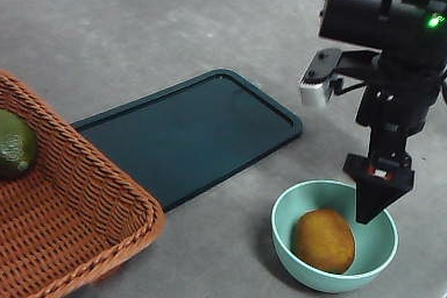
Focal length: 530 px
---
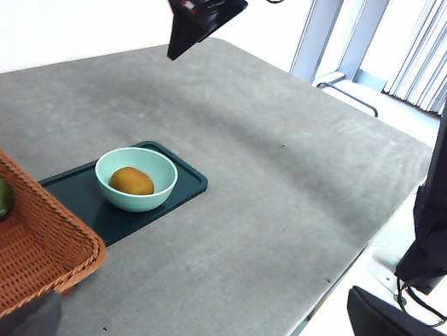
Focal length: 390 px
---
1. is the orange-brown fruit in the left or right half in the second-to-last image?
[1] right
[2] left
[1] right
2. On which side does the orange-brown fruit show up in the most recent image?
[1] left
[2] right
[1] left
